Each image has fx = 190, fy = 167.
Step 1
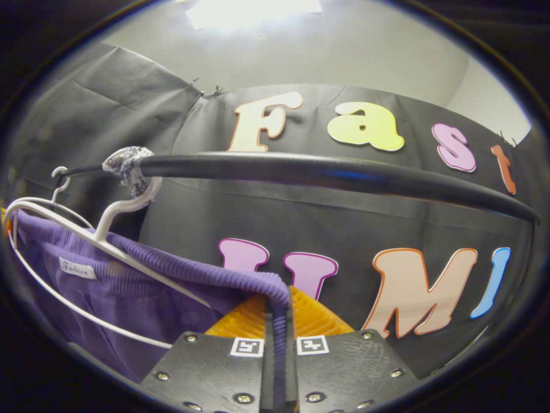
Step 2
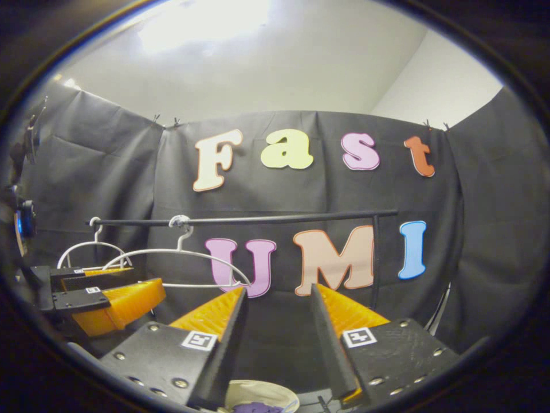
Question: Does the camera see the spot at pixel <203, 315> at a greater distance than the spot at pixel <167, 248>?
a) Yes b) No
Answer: b) No

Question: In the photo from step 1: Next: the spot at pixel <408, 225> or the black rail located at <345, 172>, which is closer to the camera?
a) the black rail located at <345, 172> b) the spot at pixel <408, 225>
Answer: a) the black rail located at <345, 172>

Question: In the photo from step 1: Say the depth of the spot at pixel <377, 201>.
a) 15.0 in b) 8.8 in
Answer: a) 15.0 in

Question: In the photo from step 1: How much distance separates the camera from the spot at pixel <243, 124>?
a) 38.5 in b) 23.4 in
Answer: b) 23.4 in

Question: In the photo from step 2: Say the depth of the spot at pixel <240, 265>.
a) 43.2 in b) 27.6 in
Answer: b) 27.6 in

